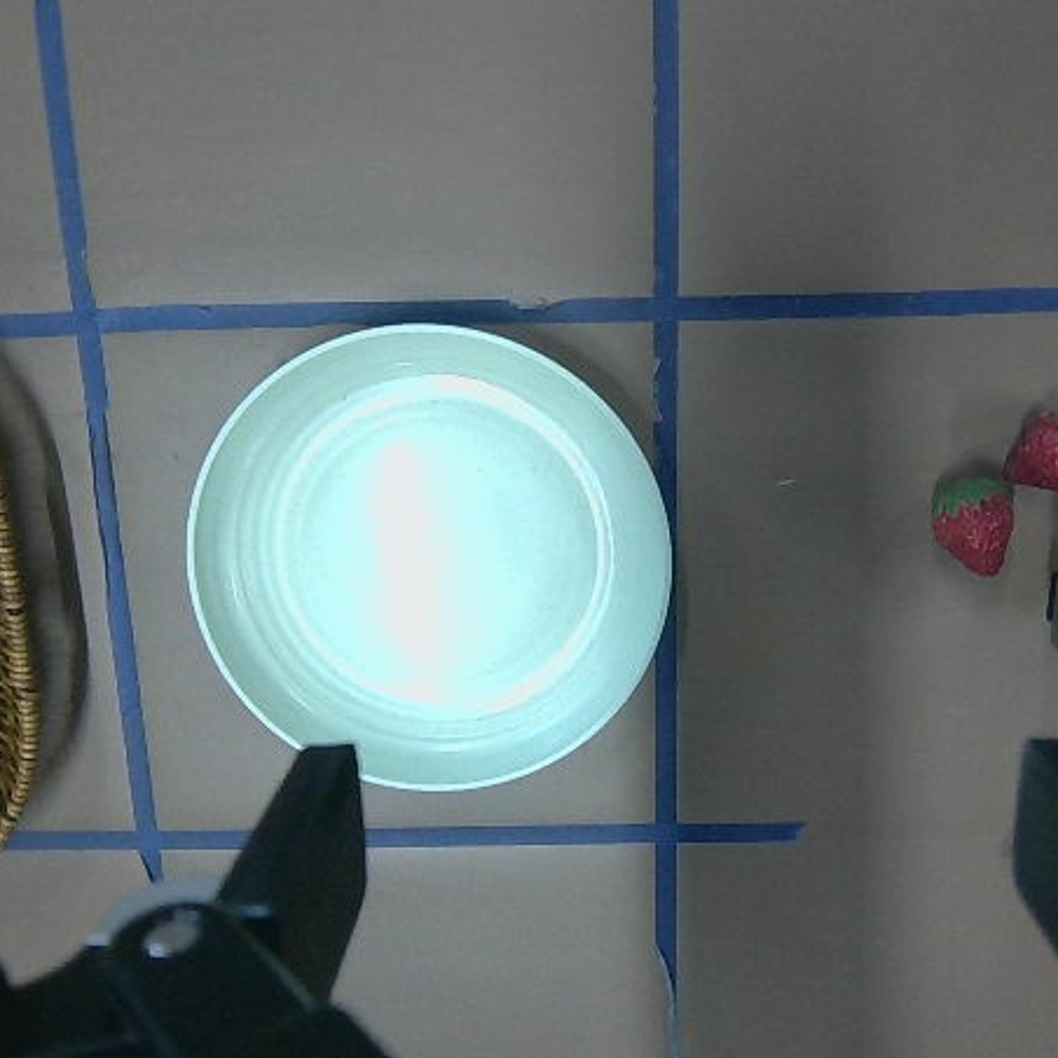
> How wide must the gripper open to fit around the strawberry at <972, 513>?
3 centimeters
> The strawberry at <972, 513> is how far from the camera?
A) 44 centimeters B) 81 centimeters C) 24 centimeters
A
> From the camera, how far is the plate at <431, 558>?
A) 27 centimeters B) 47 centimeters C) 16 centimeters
B
